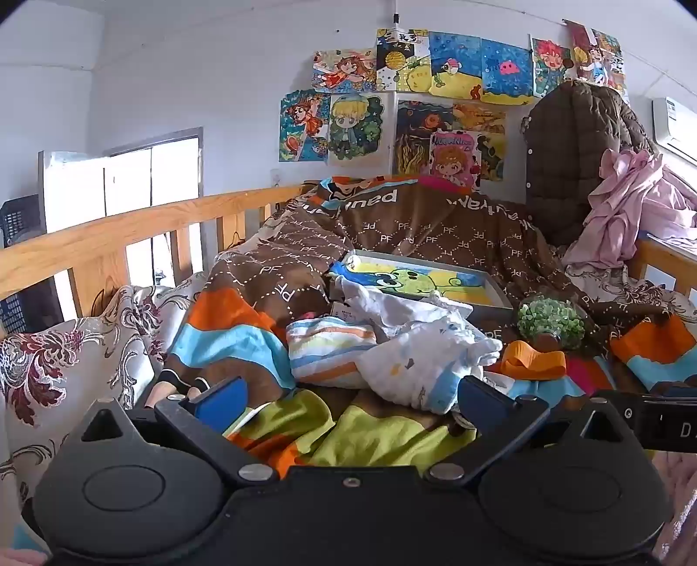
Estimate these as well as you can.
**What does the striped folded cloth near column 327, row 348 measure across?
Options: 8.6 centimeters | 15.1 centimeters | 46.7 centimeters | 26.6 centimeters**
8.6 centimeters

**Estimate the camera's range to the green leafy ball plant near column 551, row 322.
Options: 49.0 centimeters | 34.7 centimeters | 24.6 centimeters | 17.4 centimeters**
49.0 centimeters

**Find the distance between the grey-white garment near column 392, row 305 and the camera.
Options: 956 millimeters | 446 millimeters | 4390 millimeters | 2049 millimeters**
446 millimeters

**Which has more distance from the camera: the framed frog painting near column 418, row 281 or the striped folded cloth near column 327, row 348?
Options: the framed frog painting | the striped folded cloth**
the framed frog painting

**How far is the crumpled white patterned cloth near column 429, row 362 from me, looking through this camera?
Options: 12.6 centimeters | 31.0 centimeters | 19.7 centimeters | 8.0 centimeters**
31.0 centimeters

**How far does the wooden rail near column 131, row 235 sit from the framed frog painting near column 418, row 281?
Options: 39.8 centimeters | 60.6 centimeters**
60.6 centimeters

